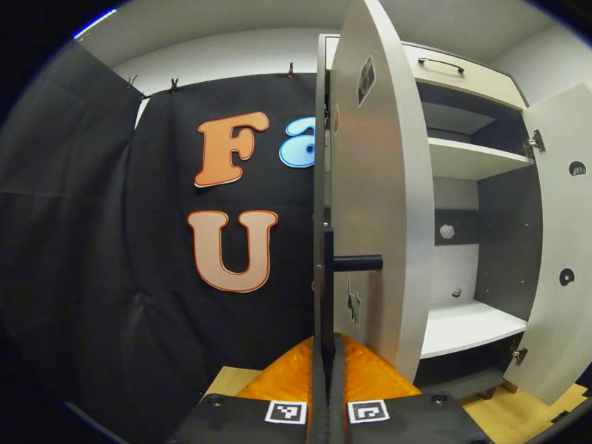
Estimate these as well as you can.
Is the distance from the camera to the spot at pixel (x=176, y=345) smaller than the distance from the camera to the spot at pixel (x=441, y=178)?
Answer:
no
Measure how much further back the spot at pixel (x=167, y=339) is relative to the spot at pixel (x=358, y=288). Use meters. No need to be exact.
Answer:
The spot at pixel (x=167, y=339) sits 0.18 metres further back.
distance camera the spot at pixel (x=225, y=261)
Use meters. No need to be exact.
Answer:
0.34 metres, roughly.
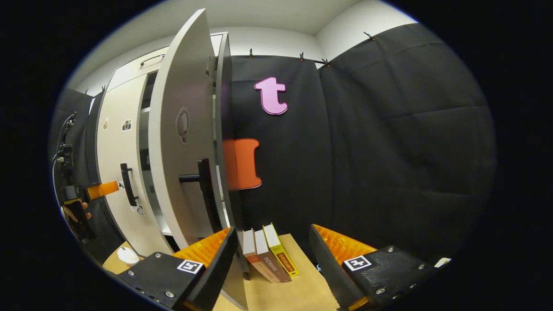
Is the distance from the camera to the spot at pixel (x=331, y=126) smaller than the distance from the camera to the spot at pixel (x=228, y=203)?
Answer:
no
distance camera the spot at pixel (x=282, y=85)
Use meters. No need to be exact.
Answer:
0.37 metres, roughly.
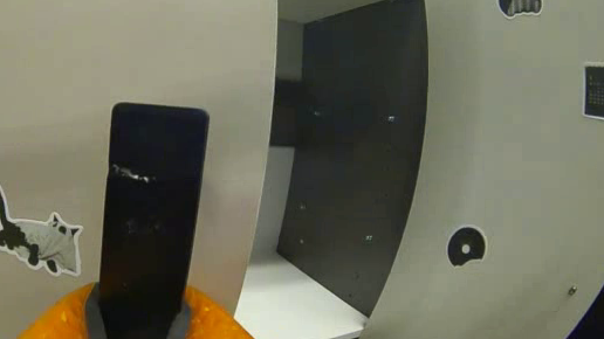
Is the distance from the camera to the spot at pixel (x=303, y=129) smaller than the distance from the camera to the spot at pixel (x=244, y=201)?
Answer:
no
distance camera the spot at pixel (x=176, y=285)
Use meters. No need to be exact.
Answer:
0.09 metres, roughly.
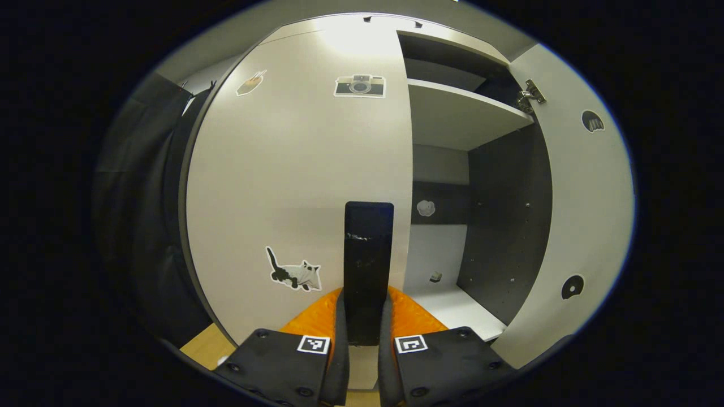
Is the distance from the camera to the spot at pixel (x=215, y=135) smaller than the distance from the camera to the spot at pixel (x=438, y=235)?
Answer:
yes
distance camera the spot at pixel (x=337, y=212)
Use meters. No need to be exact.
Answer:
0.13 metres, roughly.
